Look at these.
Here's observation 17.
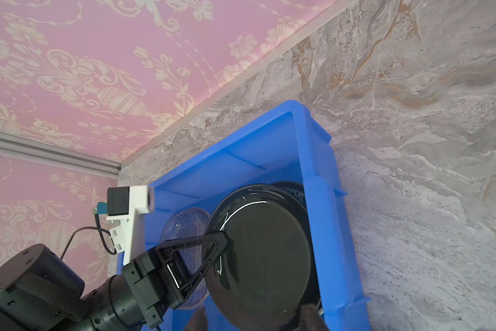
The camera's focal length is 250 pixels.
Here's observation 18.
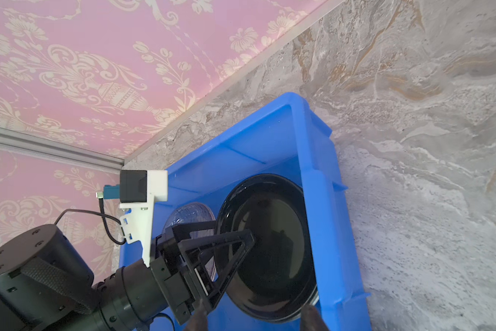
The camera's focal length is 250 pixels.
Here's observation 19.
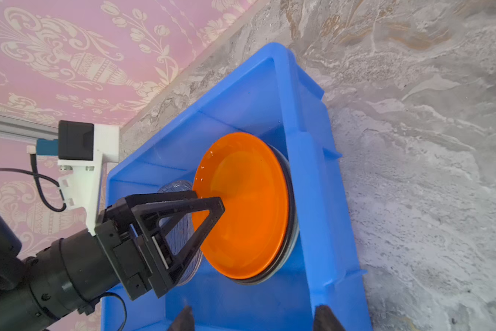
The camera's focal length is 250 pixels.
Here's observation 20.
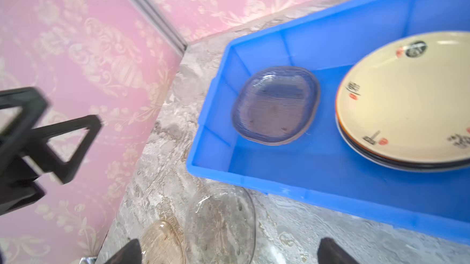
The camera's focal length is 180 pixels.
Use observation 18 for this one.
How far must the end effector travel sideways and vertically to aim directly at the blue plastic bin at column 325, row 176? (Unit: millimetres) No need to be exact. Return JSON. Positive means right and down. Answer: {"right_mm": 57, "down_mm": -4}
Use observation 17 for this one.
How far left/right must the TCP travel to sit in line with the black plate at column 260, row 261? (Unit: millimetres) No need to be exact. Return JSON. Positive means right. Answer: {"right_mm": 9}
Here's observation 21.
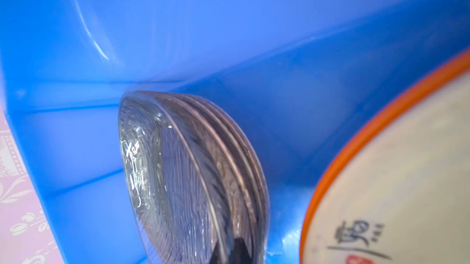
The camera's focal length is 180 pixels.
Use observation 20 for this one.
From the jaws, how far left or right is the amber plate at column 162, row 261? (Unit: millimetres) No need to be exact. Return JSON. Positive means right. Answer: {"right_mm": -131}
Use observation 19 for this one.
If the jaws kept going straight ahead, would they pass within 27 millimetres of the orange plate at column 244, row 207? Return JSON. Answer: {"answer": false}
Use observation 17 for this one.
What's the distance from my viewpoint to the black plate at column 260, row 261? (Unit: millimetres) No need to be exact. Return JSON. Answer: {"answer_mm": 289}
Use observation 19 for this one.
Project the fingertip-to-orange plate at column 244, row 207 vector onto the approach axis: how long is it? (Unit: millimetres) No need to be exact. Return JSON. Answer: {"answer_mm": 174}
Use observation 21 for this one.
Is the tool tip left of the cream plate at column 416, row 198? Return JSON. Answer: {"answer": true}
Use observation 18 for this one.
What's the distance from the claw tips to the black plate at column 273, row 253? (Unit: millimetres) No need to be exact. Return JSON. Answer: {"answer_mm": 201}
